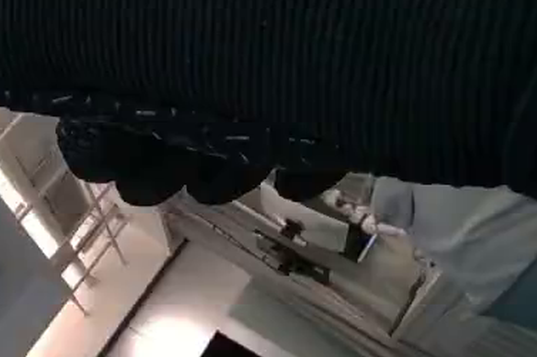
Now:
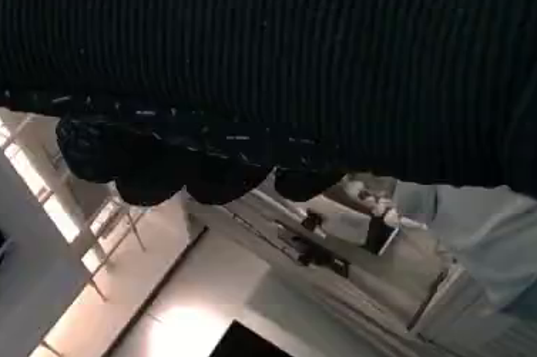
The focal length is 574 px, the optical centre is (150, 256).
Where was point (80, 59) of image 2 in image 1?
on the gripper
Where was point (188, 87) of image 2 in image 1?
on the gripper
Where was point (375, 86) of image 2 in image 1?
on the gripper
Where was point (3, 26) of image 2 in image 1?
on the gripper
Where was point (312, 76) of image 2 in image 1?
on the gripper
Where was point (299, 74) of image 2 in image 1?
on the gripper
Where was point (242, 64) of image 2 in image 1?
on the gripper
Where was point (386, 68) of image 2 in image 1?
on the gripper
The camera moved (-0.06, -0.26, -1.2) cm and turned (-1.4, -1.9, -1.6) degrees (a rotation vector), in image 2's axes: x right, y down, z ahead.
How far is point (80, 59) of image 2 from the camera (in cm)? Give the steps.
Match in image 1: it moves with the camera, so can't triangulate
Depth by eye: about 7.1 cm
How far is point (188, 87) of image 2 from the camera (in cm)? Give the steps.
Match in image 1: it moves with the camera, so can't triangulate
Depth by eye: about 6.7 cm
